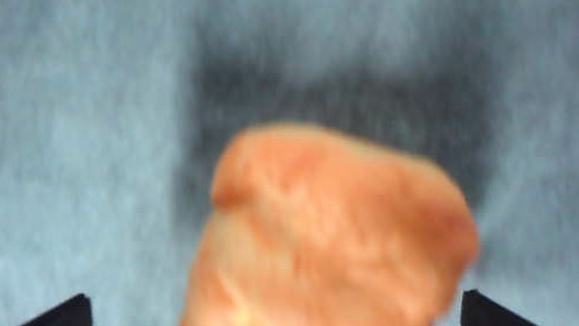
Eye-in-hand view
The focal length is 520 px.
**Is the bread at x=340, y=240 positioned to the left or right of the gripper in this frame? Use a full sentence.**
Relative to my fingers, the bread at x=340, y=240 is on my right.

